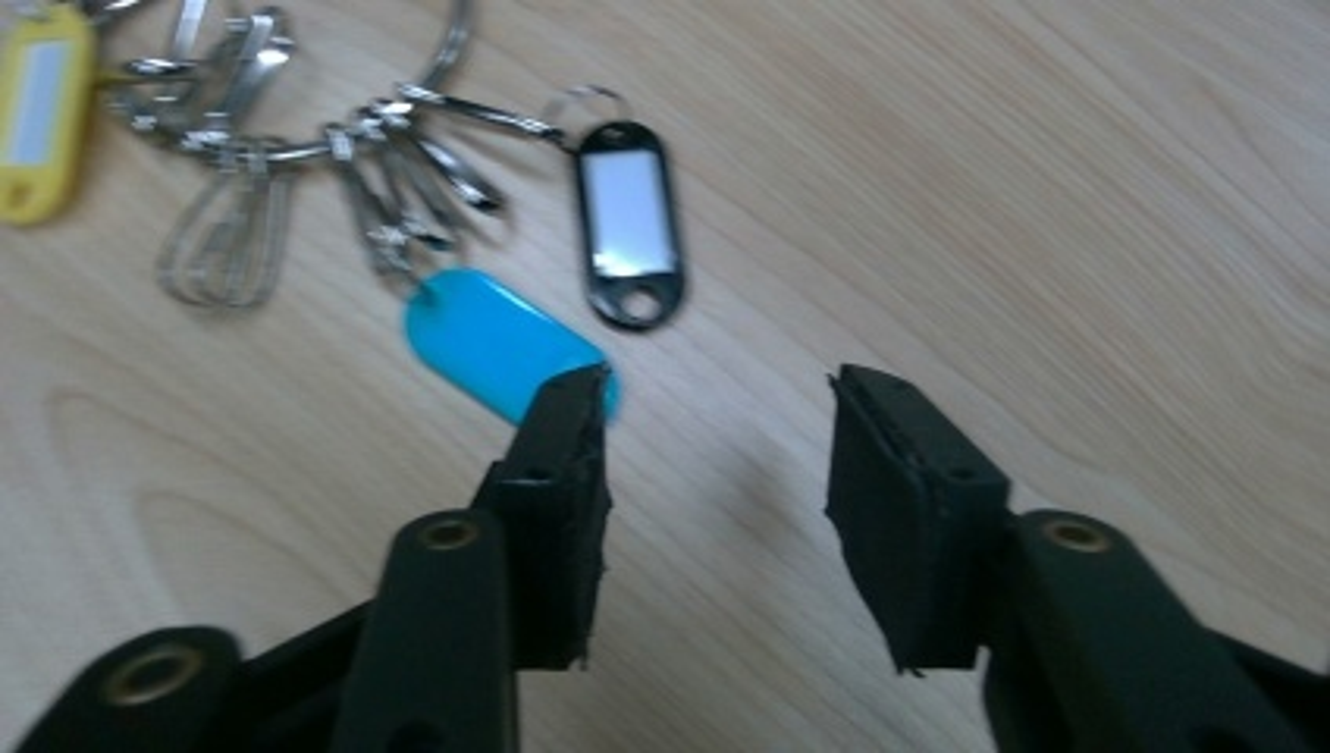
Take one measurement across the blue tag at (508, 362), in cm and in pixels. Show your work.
True size ≈ 2.2 cm
Endpoints: (483, 402), (542, 312)
Size in pixels = √((542 − 483)² + (402 − 312)²) = 108 px
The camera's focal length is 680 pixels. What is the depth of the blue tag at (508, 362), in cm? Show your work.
Depth = focal length × true size ÷ size in pixels = 680 × 2.2 ÷ 108 = 13.9 cm
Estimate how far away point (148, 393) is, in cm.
13.3
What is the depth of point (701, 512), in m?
0.134
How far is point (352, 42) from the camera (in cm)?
15.6
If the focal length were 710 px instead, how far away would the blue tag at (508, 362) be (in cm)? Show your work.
Depth = focal length × true size ÷ size in pixels = 710 × 2.2 ÷ 108 = 14.5 cm
